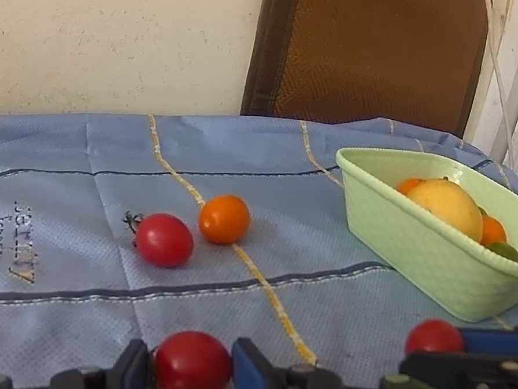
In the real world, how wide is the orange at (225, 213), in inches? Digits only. 1.3
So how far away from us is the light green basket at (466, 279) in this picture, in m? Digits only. 0.212
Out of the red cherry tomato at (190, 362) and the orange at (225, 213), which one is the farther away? orange
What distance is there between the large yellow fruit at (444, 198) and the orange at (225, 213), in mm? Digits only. 142
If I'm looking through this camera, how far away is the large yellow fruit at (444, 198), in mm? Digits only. 242
